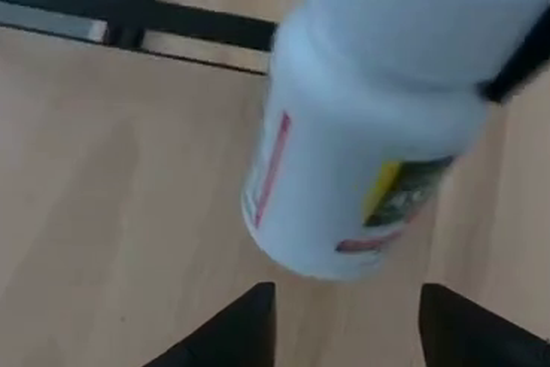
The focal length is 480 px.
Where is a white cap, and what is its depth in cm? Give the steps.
Location: (427, 14)
Endpoints: (310, 18), (537, 18)
Size in the image = 537 - 310 = 227 px
Physical size ~ 3.8 cm
Distance = focal length * physical size / size in the image = 480 * 3.8 / 227 = 8.0 cm
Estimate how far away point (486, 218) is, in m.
0.335
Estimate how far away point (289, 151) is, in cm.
10.9
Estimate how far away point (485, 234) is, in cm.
33.3
